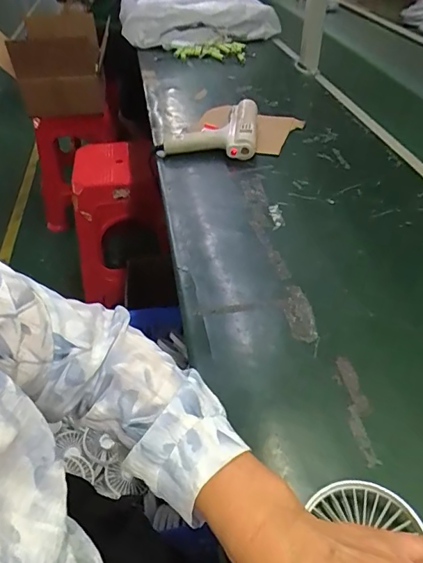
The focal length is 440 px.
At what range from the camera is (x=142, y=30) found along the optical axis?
3.652ft

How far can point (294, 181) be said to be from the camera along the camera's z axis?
0.667 m

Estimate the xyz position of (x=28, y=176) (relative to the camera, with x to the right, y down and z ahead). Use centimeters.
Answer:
(-79.0, -45.1, 189.3)

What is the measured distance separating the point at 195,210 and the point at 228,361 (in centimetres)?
26.4

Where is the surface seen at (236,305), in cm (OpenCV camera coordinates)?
(2.8, 2.7, 49.3)

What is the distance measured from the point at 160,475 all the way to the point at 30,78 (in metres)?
1.325

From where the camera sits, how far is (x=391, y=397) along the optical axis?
0.407 m

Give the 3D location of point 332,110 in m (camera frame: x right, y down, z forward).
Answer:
(0.236, -0.334, 0.860)

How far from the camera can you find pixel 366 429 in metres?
0.380

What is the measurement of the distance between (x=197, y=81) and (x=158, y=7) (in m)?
0.234

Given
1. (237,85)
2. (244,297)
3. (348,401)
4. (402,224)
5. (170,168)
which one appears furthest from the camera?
(237,85)

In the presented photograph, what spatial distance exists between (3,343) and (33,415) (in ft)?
0.153

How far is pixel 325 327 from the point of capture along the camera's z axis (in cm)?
46.9

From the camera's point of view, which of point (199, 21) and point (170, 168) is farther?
point (199, 21)

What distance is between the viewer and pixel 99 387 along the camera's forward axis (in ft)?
1.134

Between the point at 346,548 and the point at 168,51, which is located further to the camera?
the point at 168,51

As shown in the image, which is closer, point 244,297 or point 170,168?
point 244,297

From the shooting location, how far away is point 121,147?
125.0 cm

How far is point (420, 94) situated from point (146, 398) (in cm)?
89.6

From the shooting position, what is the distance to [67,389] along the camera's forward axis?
32.6 cm

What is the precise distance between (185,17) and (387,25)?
541mm

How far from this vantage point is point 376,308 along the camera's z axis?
0.479 metres

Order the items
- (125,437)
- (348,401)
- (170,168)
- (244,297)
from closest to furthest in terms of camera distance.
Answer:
(125,437) < (348,401) < (244,297) < (170,168)
